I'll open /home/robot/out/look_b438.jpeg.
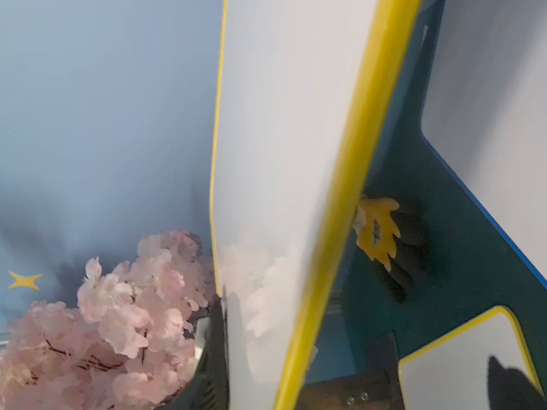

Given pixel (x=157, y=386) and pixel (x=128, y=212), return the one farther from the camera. pixel (x=128, y=212)
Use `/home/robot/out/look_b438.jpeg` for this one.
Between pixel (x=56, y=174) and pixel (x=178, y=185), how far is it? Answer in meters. about 0.149 meters
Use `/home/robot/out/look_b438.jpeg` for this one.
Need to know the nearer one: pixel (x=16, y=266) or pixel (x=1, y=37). pixel (x=1, y=37)
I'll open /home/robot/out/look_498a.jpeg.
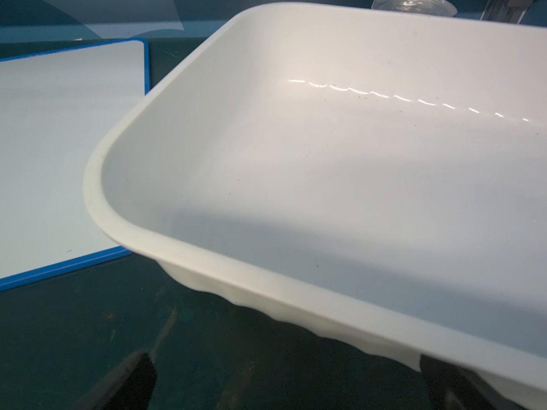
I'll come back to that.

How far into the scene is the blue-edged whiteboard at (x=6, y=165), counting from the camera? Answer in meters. about 0.243 meters
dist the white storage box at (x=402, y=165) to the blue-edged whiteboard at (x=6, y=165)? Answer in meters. about 0.323 meters
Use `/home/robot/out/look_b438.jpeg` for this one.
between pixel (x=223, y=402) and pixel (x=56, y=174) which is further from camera pixel (x=56, y=174)
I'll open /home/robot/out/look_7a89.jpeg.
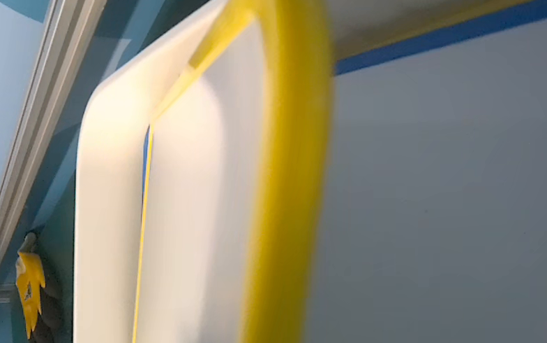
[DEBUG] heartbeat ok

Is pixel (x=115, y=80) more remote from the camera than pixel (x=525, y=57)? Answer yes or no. yes
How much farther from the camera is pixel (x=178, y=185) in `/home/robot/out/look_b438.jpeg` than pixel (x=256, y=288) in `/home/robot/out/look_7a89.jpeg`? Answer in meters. 0.598 meters
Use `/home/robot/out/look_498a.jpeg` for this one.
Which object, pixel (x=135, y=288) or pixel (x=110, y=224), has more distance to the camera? pixel (x=135, y=288)
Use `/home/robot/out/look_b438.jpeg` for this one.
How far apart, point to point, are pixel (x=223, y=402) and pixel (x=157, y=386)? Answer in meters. about 0.362 meters
